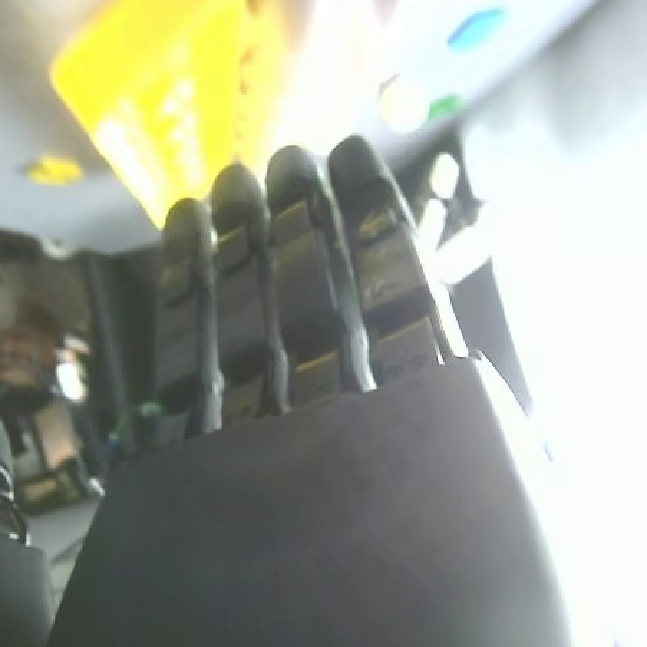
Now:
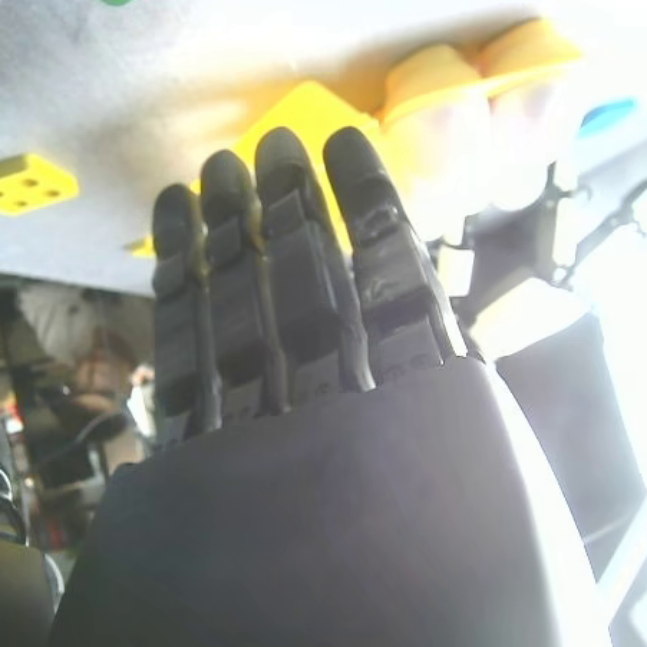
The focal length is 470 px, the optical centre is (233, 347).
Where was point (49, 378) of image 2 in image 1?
out of view
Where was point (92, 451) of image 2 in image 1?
[23, 427]
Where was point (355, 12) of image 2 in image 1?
out of view
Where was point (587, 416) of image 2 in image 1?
[486, 337]
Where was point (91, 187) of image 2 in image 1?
out of view
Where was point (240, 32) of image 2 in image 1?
out of view
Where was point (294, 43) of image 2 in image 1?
out of view
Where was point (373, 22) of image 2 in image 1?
out of view
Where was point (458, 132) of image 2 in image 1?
[321, 6]
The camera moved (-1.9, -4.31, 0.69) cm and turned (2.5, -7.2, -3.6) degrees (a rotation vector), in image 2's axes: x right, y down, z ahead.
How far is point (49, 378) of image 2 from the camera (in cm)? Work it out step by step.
In image 1: out of view, so can't triangulate
Depth: about 106.4 cm
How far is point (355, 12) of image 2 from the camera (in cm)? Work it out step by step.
In image 1: out of view, so can't triangulate
Depth: about 15.4 cm
